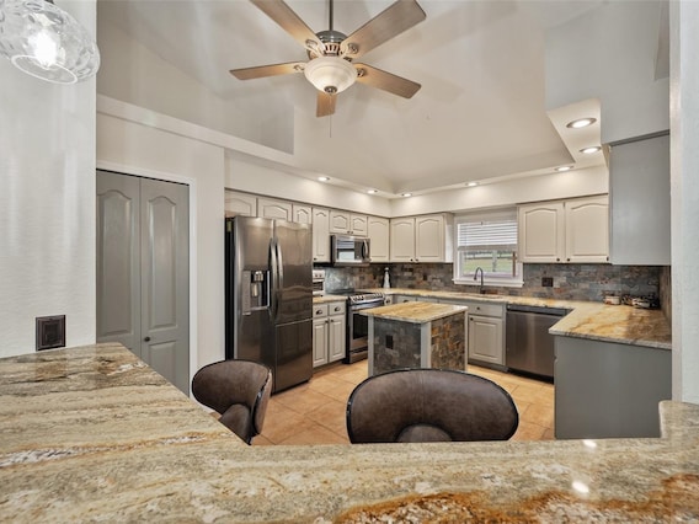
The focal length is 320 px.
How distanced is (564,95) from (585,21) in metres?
0.44

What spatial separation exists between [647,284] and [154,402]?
4.34 meters

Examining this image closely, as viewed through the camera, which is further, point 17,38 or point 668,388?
point 668,388

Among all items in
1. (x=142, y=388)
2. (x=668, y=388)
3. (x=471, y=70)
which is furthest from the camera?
(x=471, y=70)

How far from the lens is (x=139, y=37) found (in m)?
2.58

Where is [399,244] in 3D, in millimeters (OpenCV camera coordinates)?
(811, -290, 5123)

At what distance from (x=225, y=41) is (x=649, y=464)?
3.47m

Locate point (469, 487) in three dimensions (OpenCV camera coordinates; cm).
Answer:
(18, 33, 46)

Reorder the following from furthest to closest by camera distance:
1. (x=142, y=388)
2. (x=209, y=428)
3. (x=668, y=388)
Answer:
(x=668, y=388) > (x=142, y=388) > (x=209, y=428)

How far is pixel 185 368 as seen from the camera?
266 cm

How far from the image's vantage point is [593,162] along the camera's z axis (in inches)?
129

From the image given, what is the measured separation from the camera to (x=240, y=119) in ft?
10.8

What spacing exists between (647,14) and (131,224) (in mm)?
3549

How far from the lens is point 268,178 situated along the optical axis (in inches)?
138

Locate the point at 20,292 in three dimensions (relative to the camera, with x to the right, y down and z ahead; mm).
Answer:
(-1257, 115, 1230)

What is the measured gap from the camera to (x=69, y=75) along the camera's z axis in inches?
42.9

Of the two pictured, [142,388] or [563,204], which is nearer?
[142,388]

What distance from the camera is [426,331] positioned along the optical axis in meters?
2.54

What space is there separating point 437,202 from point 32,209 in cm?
431

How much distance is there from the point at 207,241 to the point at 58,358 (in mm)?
1738

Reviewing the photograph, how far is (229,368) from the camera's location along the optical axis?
132cm

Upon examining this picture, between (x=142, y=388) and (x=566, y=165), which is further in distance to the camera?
(x=566, y=165)

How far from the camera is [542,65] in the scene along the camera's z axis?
2.57 meters
